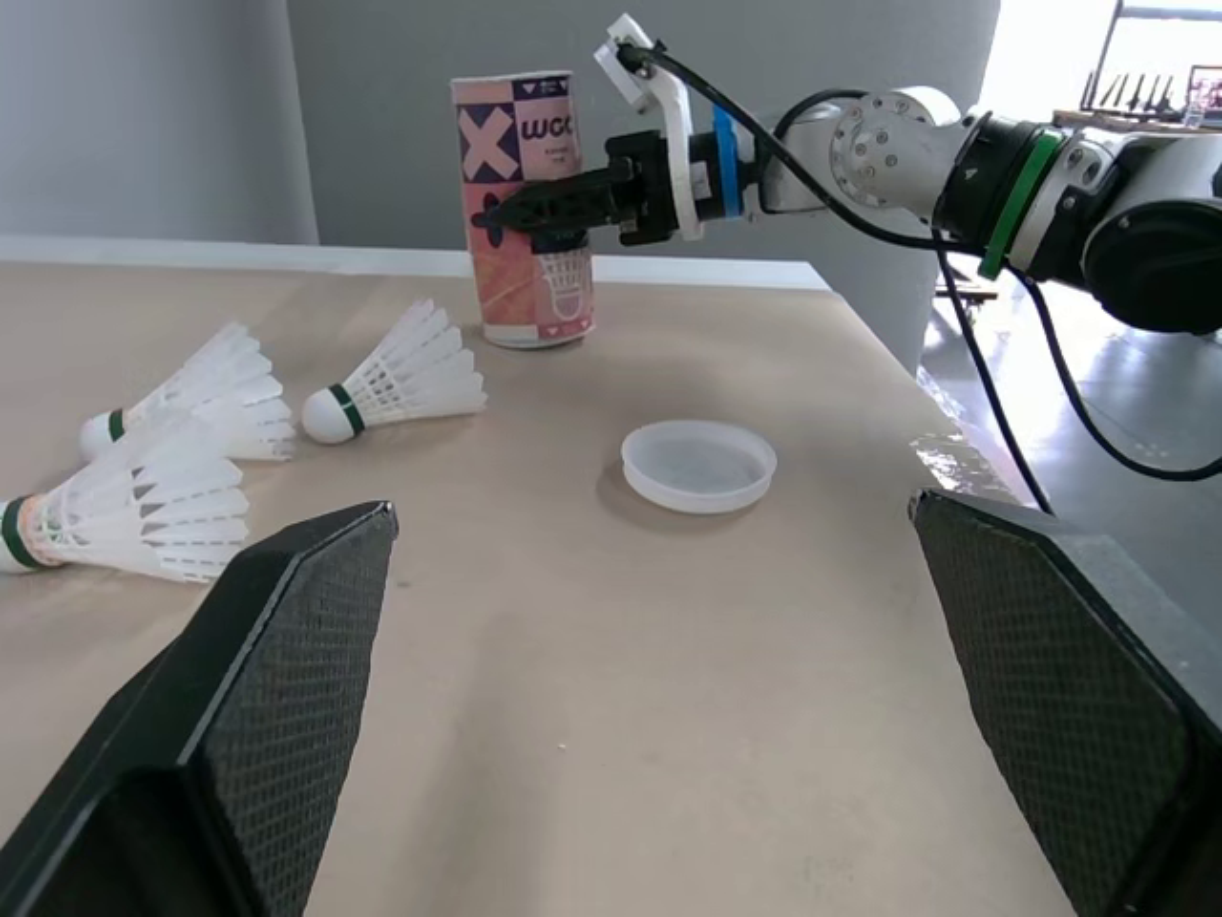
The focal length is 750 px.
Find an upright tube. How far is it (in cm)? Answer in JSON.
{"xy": [526, 287], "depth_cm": 45.3}
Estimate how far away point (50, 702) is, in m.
0.211
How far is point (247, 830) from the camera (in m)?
0.060
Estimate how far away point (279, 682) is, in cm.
6.6
